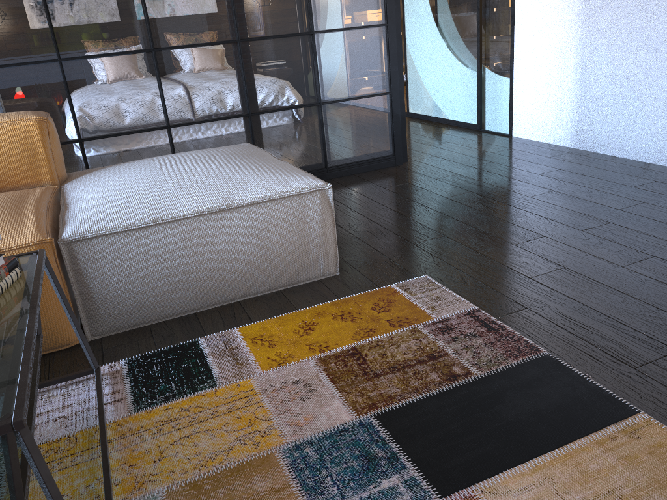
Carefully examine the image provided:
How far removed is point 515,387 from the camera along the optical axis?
138 cm

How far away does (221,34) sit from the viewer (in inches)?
116

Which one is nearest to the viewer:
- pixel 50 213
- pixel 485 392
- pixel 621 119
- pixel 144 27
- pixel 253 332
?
pixel 485 392

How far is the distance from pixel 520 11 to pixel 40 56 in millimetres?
2826

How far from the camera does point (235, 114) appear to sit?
3087 mm

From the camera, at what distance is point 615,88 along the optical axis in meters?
3.17

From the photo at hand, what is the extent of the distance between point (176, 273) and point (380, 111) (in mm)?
1982

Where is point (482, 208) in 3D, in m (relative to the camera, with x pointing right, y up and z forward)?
(0.69, 0.21, 2.66)

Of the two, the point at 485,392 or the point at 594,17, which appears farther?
the point at 594,17

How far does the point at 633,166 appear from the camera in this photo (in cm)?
304

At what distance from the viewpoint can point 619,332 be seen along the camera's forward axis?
1.57 meters

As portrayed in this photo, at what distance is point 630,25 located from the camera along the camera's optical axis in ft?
9.85

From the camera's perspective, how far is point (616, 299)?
5.71 feet

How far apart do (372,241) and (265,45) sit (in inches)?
52.5

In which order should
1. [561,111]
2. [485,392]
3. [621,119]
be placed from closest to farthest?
[485,392]
[621,119]
[561,111]

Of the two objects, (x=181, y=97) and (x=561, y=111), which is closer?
(x=181, y=97)

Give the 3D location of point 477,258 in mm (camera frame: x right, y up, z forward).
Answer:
(531, -19, 2126)

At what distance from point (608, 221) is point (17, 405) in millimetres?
2222

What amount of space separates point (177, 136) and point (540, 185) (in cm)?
187

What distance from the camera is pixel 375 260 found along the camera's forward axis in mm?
2201

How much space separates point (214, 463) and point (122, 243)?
0.81 meters

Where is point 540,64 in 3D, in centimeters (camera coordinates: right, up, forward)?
(130, 119, 364)
